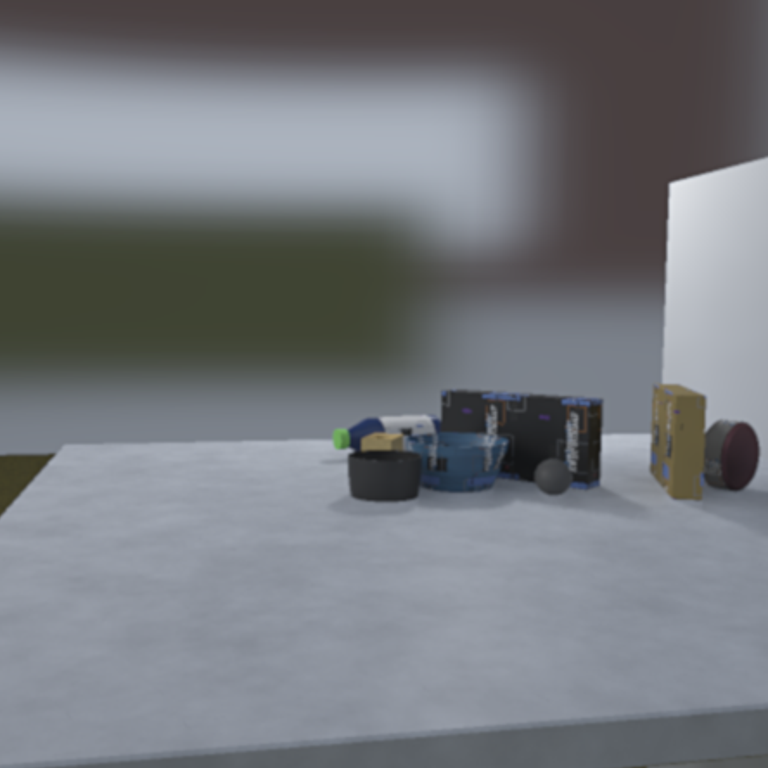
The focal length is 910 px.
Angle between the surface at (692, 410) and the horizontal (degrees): 90
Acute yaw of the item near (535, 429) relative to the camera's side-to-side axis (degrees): 37
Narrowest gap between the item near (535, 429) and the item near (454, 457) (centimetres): 2
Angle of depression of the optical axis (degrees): 4
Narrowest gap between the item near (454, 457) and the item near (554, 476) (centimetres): 4
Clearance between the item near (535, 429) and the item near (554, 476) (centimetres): 4
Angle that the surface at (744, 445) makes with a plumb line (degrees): 0
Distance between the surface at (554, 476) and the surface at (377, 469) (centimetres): 21
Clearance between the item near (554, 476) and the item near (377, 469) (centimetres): 13
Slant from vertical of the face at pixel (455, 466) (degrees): 18
